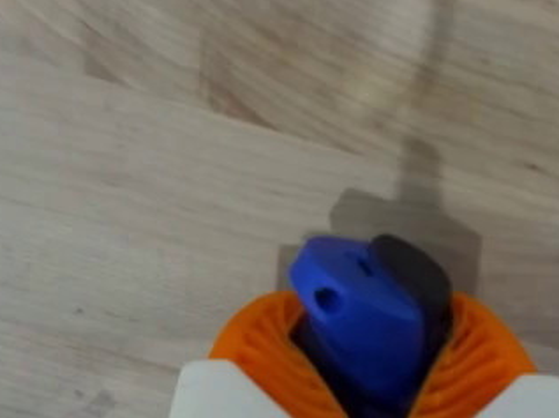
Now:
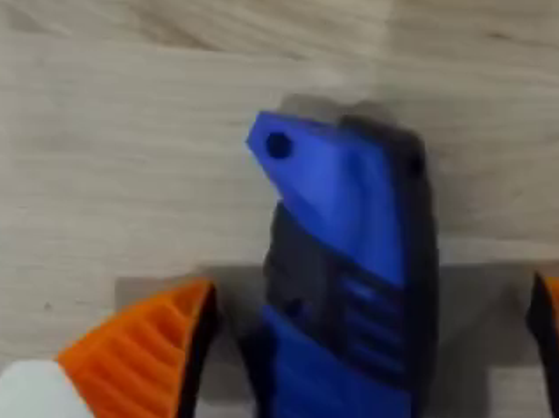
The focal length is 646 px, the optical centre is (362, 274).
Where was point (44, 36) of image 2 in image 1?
[117, 85]
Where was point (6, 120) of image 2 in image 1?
[68, 150]
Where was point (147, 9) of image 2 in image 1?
[216, 81]
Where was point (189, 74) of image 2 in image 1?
[244, 144]
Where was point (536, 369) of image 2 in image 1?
out of view
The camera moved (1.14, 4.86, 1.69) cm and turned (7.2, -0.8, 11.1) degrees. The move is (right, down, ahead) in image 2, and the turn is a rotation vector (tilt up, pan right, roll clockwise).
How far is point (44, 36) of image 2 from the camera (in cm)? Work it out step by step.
Same point in image 1: (117, 85)
Lens distortion: small
Without the rotation = (117, 85) rotated by (-7.2, 0.8, -11.1) degrees = (110, 218)
Shift in y = 218 − 36 = 182 px
Pixels from centre = 218 − 274 = -56 px
Depth = (focal length × move down − pixels from centre × move ahead) ÷ shift = (646 × 4.86 − (-56) × 1.69) ÷ 182 = (3139.56 − (-94.64)) ÷ 182 = 3234.2 ÷ 182 = 17.8 cm
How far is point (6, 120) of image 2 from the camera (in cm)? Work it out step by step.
Same point in image 1: (68, 150)
Lens distortion: small
Without the rotation = (68, 150) rotated by (-7.2, 0.8, -11.1) degrees = (72, 289)
Shift in y = 289 − 120 = 169 px
Pixels from centre = 289 − 274 = 15 px
Depth = (focal length × move down − pixels from centre × move ahead) ÷ shift = (646 × 4.86 − 15 × 1.69) ÷ 169 = (3139.56 − 25.35) ÷ 169 = 3114.21 ÷ 169 = 18.4 cm
